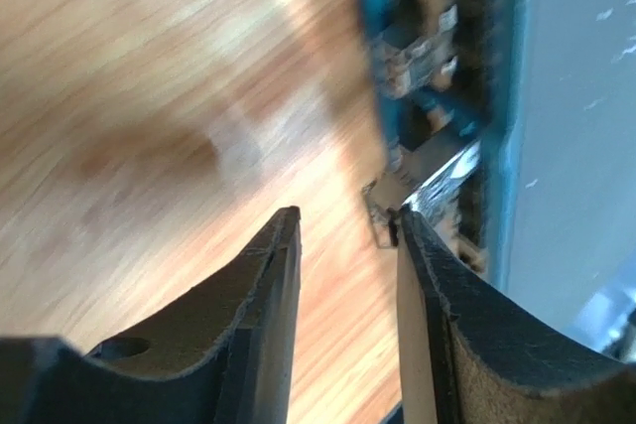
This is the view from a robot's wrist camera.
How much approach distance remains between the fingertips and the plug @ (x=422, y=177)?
About 0.9 cm, forward only.
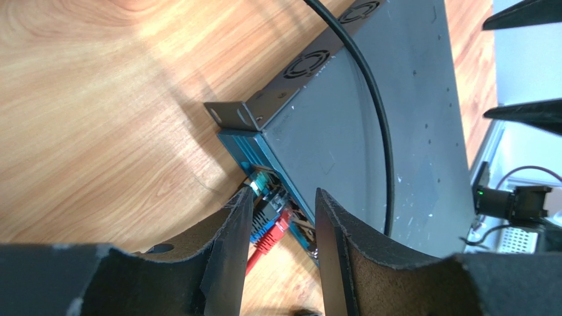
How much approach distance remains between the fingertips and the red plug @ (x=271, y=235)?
About 1.0 cm, forward only.
